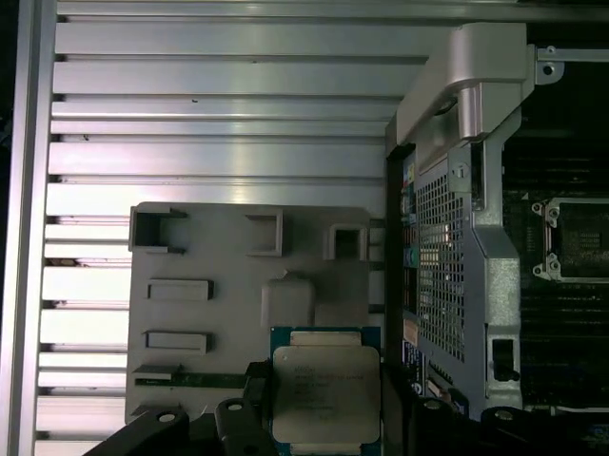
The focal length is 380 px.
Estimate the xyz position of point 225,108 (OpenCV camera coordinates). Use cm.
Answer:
(-7.6, -11.8, 35.8)

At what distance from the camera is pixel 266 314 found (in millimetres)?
205

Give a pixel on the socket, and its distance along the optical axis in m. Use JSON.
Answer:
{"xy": [580, 238], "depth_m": 0.330}

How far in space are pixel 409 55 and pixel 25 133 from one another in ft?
1.23

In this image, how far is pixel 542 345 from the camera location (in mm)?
327

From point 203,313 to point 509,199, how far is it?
29.4 centimetres

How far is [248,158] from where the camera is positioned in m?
0.35

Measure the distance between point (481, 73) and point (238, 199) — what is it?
0.23 m

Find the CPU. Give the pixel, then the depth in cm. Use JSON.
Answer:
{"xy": [325, 391], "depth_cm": 14.5}

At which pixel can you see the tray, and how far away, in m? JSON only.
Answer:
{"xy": [210, 257], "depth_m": 0.343}

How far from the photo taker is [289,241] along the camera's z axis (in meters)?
0.34

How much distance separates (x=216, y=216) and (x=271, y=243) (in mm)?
57

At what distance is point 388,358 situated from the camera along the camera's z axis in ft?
1.08

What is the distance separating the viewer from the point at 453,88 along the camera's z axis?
0.20 metres

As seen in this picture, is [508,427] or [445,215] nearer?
[508,427]

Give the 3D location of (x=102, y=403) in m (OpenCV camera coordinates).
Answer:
(-0.186, 0.158, 0.343)

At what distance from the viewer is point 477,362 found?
188 millimetres

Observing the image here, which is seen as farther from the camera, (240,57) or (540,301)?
(240,57)

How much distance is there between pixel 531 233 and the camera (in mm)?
332

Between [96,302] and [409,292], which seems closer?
[409,292]
